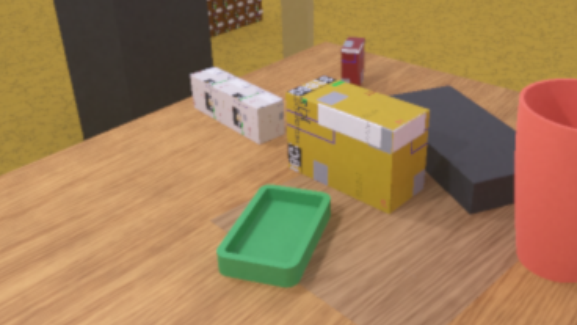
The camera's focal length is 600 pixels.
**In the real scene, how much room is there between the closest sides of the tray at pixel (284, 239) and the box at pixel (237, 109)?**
About 0.12 metres.

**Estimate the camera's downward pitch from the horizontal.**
About 30 deg.

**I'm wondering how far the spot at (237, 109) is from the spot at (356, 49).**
About 0.19 metres.

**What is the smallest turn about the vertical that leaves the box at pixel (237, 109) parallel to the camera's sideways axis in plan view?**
About 50 deg.

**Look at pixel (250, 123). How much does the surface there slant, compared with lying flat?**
About 90 deg.

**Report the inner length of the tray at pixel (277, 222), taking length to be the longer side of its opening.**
About 0.10 metres.

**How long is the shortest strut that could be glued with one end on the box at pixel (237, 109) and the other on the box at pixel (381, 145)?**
About 0.06 metres.

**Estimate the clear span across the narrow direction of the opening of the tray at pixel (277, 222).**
About 0.06 metres.

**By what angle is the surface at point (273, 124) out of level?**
About 90 deg.

